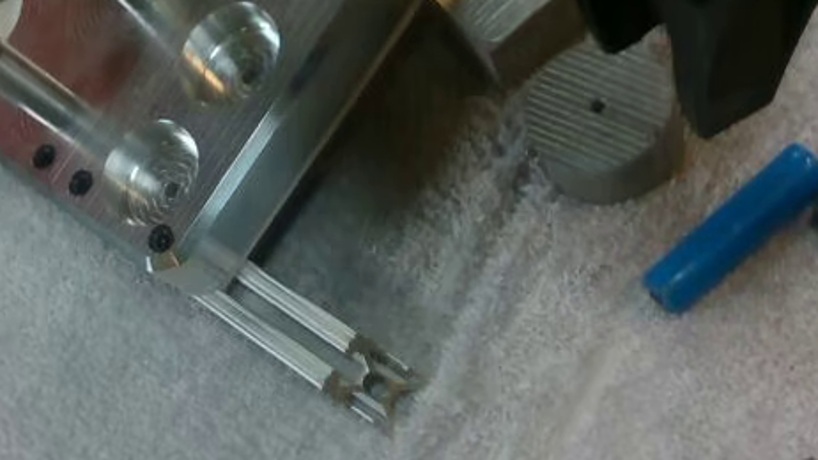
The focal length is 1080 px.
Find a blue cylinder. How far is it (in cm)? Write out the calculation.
Location: (767, 204)
Endpoints: (719, 209), (755, 251)
Apparent span = √((755 - 719)² + (251 - 209)²) = 55 px
Physical span ≈ 1.8 cm
Depth = focal length × physical span / apparent span = 1080 × 1.8 / 55 = 35.3 cm
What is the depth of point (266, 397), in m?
0.419
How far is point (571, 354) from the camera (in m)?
0.378
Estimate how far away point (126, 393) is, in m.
0.443
